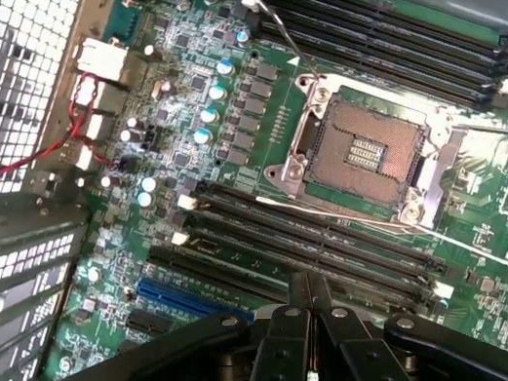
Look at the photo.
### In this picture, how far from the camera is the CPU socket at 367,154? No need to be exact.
221mm.

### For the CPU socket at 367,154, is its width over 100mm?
No.

